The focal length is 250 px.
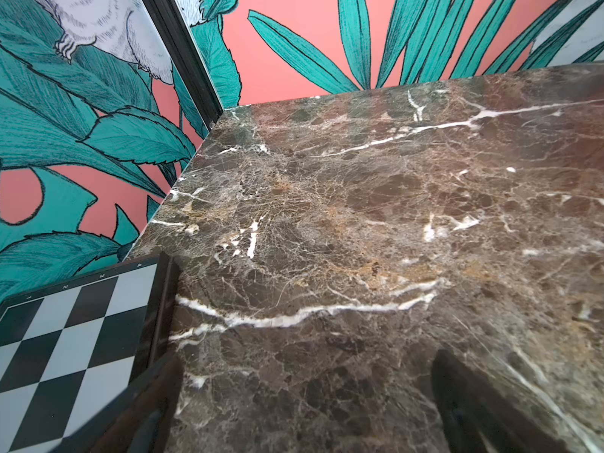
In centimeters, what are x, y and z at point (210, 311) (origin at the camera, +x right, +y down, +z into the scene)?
(-7.2, 6.2, 20.1)

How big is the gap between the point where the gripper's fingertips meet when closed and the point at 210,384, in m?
0.106

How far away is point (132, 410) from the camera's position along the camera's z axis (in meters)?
0.071

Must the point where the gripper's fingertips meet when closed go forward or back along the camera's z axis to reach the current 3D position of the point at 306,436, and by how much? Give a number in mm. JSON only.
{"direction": "forward", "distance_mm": 44}

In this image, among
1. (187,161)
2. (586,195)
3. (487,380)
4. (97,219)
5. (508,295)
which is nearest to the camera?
(487,380)

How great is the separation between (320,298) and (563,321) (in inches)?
5.58

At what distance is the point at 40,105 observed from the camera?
0.818 feet

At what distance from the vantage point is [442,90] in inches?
12.49

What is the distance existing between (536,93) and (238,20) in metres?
0.395

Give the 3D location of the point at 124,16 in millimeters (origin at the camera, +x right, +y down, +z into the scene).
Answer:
(-234, -259, 329)

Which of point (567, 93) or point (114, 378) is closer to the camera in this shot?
point (114, 378)

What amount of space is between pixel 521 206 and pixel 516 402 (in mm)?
132

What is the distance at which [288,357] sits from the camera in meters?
0.167

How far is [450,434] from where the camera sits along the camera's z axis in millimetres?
85

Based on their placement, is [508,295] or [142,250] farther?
[142,250]

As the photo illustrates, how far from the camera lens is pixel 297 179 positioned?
275 millimetres

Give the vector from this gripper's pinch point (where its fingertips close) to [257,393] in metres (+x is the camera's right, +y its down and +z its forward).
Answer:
(-0.029, 0.048, 0.062)

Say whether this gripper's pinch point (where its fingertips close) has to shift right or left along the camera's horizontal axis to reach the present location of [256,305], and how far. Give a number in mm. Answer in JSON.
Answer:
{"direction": "left", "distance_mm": 36}

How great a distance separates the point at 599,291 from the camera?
0.148 m

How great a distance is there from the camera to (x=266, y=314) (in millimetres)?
188

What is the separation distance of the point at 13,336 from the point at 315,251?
239 mm

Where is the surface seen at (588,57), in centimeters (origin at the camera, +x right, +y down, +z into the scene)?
(37.4, -20.6, 31.9)

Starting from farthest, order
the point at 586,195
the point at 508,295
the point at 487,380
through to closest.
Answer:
the point at 586,195
the point at 508,295
the point at 487,380

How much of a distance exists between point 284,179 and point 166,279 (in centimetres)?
14.5

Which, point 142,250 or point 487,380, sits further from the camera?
point 142,250

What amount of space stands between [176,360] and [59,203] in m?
0.274

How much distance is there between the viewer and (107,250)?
308 mm
